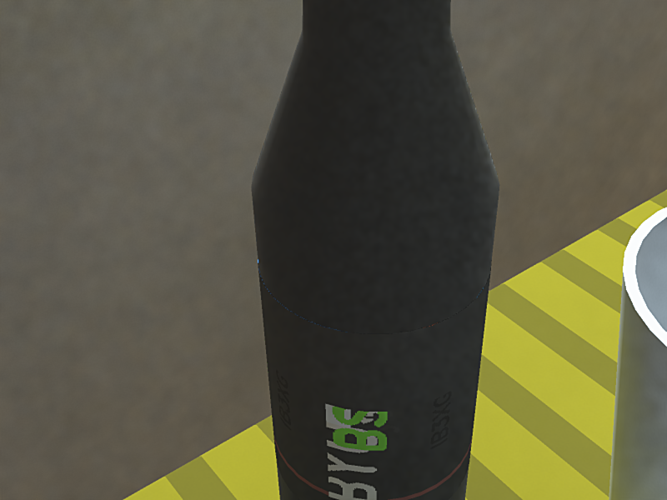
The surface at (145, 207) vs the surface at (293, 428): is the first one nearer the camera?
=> No
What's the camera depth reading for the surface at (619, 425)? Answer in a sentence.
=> Measured from the camera, the surface at (619, 425) is 26.2 cm away.
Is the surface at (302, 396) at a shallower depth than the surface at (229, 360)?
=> Yes
